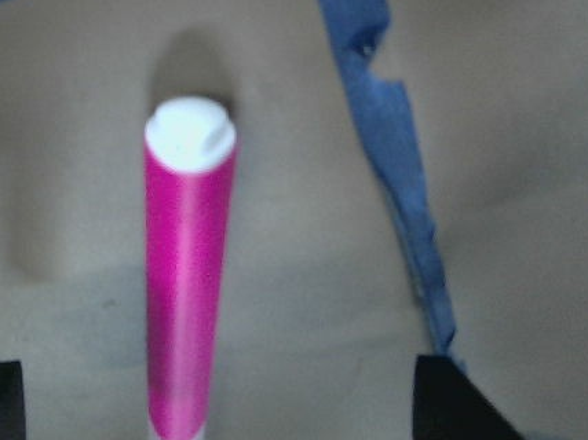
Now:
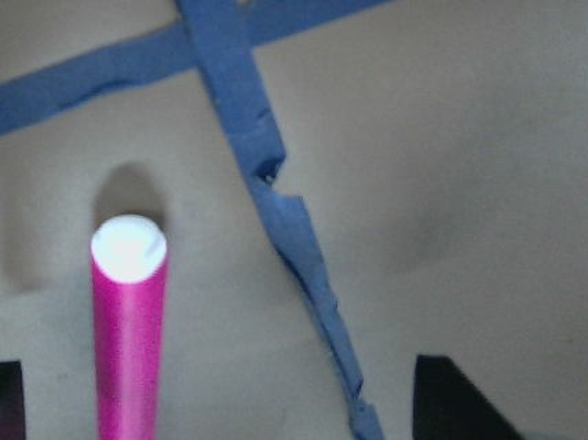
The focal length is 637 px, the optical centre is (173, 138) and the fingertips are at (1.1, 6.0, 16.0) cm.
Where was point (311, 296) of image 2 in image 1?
[404, 217]
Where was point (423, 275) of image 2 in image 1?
[542, 195]
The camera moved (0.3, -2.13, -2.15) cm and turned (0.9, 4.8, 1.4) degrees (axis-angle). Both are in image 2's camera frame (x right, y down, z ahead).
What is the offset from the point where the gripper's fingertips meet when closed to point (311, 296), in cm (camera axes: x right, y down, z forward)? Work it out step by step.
Same point in image 1: (404, 217)
Lens distortion: small
Corrected for the turn = (404, 217) rotated by (-0.9, -4.8, -1.4) degrees = (348, 220)
Shift in y = 220 − 296 = -76 px
Pixels from centre = 220 − 138 = 82 px
Depth = (focal length × move down − pixels from centre × move ahead) ÷ shift = (637 × (-2.13) − 82 × (-2.15)) ÷ (-76) = (-1356.81 − (-176.3)) ÷ (-76) = -1180.51 ÷ (-76) = 15.5 cm
Right of the camera = (x − centre x) × depth ÷ focal length = (311 − 173) × 15.5 ÷ 637 = 3.4 cm
Down from the camera = (y − centre y) × depth ÷ focal length = (296 − 138) × 15.5 ÷ 637 = 3.8 cm
From the fingertips = (right, down, depth) − fingertips = (3.4, 3.8, 15.5) − (1.1, 6.0, 16.0) = (2.3, -2.2, -0.5) cm
Is that point where the fingertips would close? no
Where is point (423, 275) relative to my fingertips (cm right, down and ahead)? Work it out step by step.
Same point in image 1: (542, 195)
Lens distortion: small
Corrected for the turn = (542, 195) rotated by (-0.9, -4.8, -1.4) degrees = (476, 194)
Shift in y = 194 − 275 = -81 px
Pixels from centre = 194 − 138 = 56 px
Depth = (focal length × move down − pixels from centre × move ahead) ÷ shift = (637 × (-2.13) − 56 × (-2.15)) ÷ (-81) = (-1356.81 − (-120.4)) ÷ (-81) = -1236.41 ÷ (-81) = 15.3 cm
Right of the camera = (x − centre x) × depth ÷ focal length = (423 − 173) × 15.3 ÷ 637 = 6.0 cm
Down from the camera = (y − centre y) × depth ÷ focal length = (275 − 138) × 15.3 ÷ 637 = 3.3 cm
From the fingertips = (right, down, depth) − fingertips = (6.0, 3.3, 15.3) − (1.1, 6.0, 16.0) = (4.9, -2.7, -0.7) cm
Is that point where the fingertips would close? no
